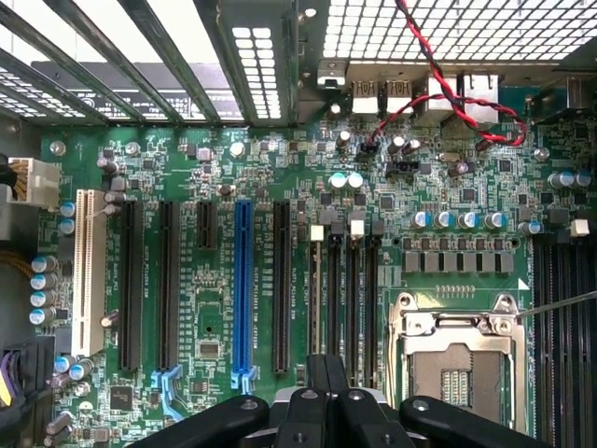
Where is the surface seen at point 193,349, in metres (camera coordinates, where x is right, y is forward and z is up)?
(-0.057, 0.201, -0.067)

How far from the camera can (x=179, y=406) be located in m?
0.20

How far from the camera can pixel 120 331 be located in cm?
19.5

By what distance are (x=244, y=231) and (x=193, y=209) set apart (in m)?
0.03

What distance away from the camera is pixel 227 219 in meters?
0.20

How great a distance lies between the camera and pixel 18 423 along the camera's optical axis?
0.15 meters

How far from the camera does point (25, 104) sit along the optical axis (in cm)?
17.3

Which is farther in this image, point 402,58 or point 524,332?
point 524,332

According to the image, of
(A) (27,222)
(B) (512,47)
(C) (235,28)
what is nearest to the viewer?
(C) (235,28)

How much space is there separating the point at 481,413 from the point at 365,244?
0.369ft

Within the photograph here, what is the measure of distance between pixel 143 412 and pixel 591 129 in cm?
29.8

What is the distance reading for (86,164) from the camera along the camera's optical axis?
0.20m

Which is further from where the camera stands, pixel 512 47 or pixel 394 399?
pixel 394 399

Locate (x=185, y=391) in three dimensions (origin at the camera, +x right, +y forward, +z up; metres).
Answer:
(-0.062, 0.199, -0.089)

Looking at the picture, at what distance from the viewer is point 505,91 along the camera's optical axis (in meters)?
0.20

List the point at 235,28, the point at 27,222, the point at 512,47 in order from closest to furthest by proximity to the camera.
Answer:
the point at 235,28 → the point at 512,47 → the point at 27,222

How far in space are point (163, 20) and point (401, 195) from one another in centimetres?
14.4

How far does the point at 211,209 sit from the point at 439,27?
0.13 metres

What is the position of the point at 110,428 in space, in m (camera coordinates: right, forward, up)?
(-0.102, 0.198, -0.109)

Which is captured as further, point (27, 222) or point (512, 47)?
point (27, 222)

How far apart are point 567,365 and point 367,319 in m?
0.11

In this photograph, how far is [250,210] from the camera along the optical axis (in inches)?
7.67

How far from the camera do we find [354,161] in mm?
206
